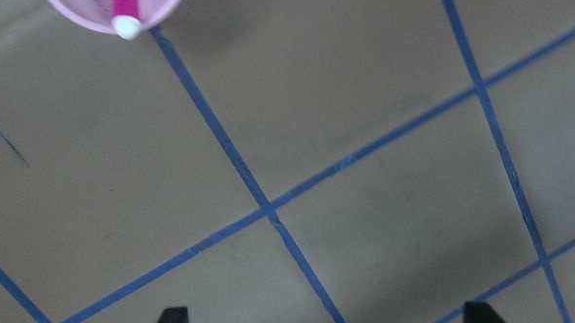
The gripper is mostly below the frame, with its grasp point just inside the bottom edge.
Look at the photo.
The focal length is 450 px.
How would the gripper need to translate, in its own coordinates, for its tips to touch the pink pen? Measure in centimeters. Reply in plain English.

10.8 cm to the left, 12.2 cm up and 11.6 cm forward from the fingertips.

